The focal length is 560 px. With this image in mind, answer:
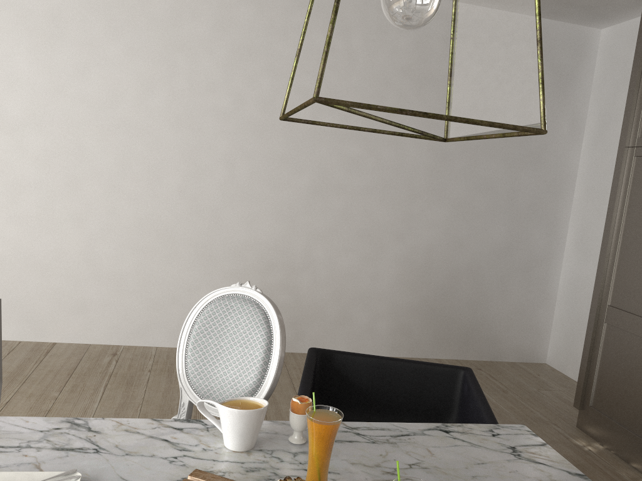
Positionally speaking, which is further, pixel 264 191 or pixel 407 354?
pixel 407 354

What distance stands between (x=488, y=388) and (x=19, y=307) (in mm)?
2861

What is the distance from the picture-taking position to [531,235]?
3900 mm

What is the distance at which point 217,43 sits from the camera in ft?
10.8

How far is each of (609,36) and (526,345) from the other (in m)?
2.19

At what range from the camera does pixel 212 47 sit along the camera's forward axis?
10.8ft

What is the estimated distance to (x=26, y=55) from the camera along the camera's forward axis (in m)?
3.11

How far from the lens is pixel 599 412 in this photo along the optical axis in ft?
9.18

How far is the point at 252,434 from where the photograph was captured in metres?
1.18

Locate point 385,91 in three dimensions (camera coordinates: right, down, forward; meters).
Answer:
(0.41, -0.95, 3.55)

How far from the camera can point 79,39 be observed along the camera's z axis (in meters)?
3.15

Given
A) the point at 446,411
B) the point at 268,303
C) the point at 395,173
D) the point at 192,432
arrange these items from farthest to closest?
the point at 395,173 > the point at 446,411 > the point at 268,303 > the point at 192,432

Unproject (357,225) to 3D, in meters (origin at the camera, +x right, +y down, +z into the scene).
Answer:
(0.24, -0.10, 3.64)

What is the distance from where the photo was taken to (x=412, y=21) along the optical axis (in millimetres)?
788

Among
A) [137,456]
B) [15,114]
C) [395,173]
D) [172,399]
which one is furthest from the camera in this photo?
[395,173]

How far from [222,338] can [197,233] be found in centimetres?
185

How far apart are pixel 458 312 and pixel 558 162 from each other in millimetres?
1253

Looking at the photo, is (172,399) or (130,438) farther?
(172,399)

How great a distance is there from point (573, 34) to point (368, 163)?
167 centimetres

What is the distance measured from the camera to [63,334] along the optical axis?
336 centimetres

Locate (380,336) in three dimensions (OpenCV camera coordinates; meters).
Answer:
(0.40, 0.65, 3.78)

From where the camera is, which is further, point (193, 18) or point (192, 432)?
point (193, 18)

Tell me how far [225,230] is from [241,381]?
1.94 m
